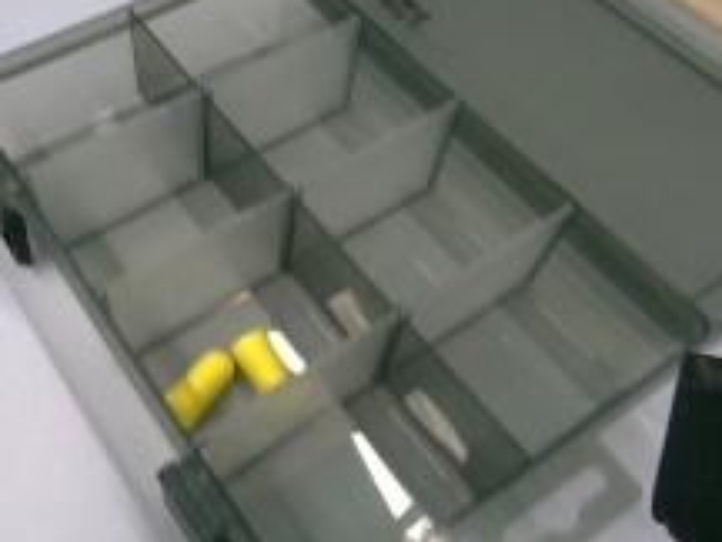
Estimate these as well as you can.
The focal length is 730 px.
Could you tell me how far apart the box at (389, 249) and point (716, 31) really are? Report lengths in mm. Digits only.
178
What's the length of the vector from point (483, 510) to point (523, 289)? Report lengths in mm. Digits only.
94
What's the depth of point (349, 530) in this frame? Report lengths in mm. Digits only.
200
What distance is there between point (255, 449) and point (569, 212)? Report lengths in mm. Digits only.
111
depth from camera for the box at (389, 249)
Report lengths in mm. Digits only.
254
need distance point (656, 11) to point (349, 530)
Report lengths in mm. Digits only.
257
